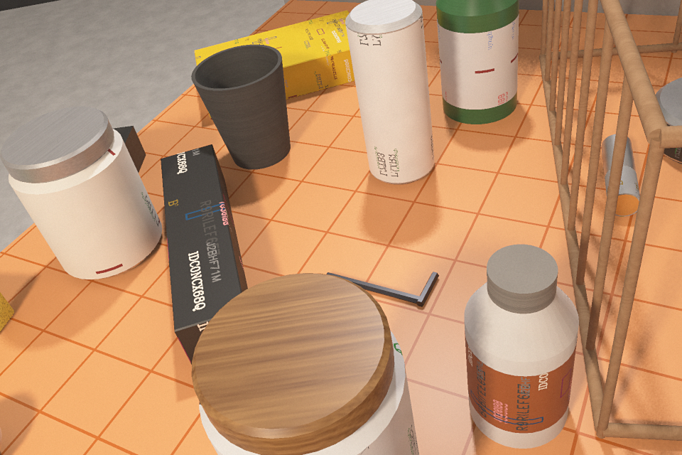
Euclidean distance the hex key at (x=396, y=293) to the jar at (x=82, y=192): 219 millimeters.
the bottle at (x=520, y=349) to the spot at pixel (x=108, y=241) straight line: 304 millimeters.
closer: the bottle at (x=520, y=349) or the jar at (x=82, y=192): The bottle.
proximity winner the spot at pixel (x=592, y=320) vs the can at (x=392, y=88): The spot at pixel (x=592, y=320).
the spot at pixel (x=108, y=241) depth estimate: 457 millimeters.
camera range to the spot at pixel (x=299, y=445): 197 millimeters.
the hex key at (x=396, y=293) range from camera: 418 millimeters.
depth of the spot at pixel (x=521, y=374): 289 millimeters.
